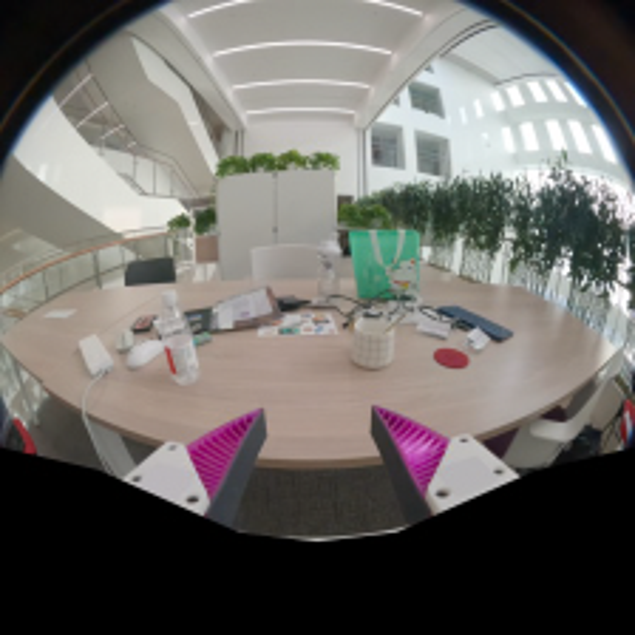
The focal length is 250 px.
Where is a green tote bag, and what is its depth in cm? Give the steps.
Pixel: (384, 262)
Opposite edges: (352, 263), (418, 263)
Size in the image = 418 - 352 = 66 px
Real size ≈ 23.3 cm
Depth = focal length × real size / size in the image = 250 × 23.3 / 66 = 88.3 cm
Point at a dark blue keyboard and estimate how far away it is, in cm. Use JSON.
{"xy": [491, 330], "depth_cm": 59.5}
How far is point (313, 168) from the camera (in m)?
2.776
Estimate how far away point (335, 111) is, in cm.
569.6
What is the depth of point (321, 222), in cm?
293.0
